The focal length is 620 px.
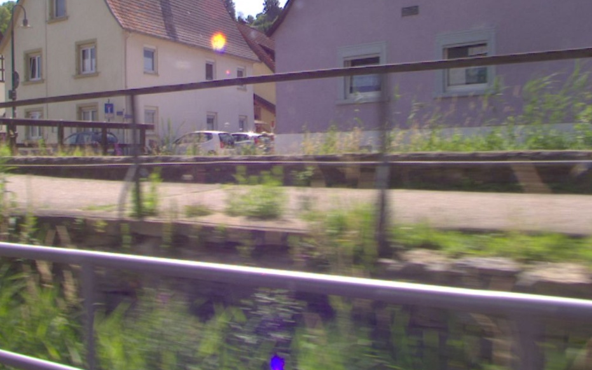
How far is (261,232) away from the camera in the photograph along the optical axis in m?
3.97

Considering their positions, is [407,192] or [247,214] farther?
[407,192]

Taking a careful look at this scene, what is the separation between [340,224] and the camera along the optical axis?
13.2 ft

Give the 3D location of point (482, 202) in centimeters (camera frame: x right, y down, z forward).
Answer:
(157, 14, 547)

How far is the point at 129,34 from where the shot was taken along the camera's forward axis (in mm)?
26980

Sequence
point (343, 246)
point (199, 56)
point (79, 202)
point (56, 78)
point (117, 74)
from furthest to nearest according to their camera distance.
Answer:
point (199, 56) → point (56, 78) → point (117, 74) → point (79, 202) → point (343, 246)

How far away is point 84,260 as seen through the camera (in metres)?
4.80

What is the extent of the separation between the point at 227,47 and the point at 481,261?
32.4 metres

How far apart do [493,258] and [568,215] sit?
1162 millimetres

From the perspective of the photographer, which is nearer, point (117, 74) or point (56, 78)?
point (117, 74)

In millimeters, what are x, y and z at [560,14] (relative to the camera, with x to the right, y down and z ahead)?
(6107, -3814, 15034)

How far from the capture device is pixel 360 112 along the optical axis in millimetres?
17851

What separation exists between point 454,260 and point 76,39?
91.1 feet

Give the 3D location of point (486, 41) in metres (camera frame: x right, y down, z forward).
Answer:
(4.69, -3.46, 15.93)

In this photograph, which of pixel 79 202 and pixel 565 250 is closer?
pixel 565 250

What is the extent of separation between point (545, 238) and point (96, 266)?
3178 millimetres

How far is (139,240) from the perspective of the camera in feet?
14.9

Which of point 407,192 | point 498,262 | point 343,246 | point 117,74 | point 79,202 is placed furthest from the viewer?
point 117,74

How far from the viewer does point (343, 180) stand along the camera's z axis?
281 inches

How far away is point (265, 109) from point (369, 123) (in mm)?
27611

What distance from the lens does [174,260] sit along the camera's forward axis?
14.2ft

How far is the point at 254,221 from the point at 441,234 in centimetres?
128

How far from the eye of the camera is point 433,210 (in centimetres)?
485
